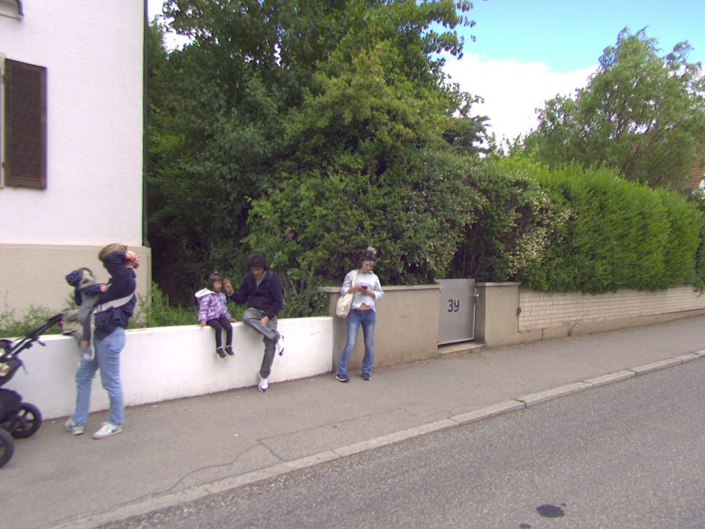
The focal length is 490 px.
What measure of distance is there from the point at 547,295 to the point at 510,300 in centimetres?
120

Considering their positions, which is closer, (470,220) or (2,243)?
(2,243)

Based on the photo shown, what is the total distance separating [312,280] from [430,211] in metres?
1.88

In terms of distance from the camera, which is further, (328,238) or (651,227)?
(651,227)

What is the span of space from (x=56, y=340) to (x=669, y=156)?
53.3 ft

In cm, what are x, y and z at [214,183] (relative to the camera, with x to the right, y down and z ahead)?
(-213, -120, 758)

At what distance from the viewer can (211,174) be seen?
25.9 feet

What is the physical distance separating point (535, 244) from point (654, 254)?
14.7 feet

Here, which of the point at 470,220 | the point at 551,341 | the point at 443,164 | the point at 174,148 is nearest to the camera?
the point at 443,164

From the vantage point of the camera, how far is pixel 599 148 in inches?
592

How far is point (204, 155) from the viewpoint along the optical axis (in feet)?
25.1

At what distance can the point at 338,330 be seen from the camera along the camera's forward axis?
6254 mm

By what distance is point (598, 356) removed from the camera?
803 cm

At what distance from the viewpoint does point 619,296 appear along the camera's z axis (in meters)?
11.4

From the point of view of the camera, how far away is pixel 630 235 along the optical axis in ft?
34.8

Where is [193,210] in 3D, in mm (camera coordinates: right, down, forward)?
(-3392, -1120, 10508)

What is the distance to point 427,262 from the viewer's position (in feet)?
23.5

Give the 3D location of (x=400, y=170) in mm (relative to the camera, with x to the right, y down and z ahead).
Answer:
(632, -1200, 6610)

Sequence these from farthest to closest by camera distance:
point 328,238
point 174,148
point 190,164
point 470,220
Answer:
1. point 174,148
2. point 470,220
3. point 190,164
4. point 328,238

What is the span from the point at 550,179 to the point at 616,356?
3142 millimetres

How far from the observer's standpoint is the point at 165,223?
422 inches

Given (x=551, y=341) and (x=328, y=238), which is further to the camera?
(x=551, y=341)

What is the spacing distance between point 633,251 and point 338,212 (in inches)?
303
